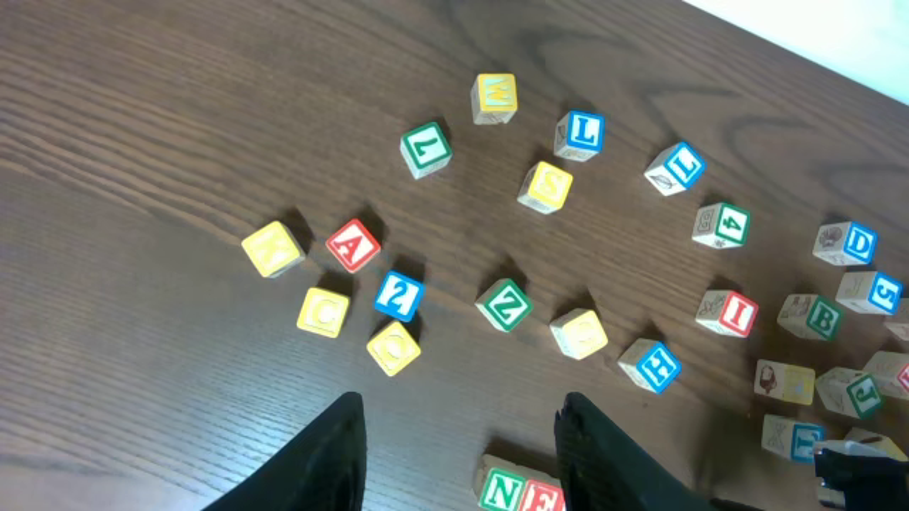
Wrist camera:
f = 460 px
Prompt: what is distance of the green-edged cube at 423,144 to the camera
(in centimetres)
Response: ~35.0 centimetres

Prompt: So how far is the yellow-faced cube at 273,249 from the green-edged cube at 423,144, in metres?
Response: ~0.134 metres

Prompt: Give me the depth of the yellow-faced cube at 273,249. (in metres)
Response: ~0.326 metres

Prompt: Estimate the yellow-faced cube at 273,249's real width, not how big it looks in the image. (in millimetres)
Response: ~32 millimetres

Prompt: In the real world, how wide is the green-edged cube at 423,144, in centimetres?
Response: ~3.5 centimetres

